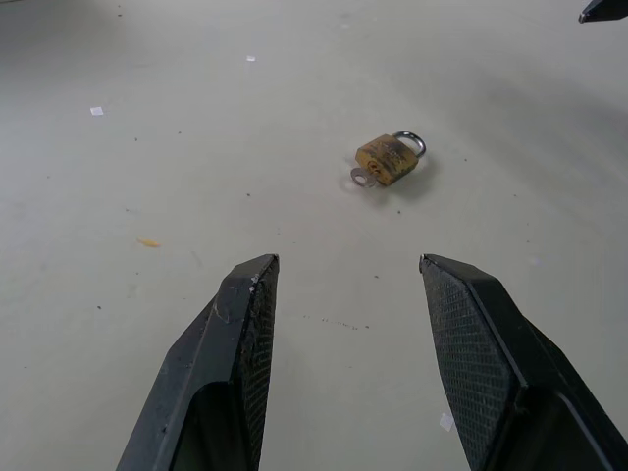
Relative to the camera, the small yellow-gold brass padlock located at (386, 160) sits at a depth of 18.4 cm.
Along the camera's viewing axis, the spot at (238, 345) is 6.5 cm out.
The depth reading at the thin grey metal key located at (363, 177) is 18.4 cm.
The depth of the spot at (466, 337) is 7.4 cm.
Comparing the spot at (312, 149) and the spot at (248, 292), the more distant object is the spot at (312, 149).
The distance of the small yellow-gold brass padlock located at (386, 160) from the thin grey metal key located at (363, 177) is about 1.3 cm.
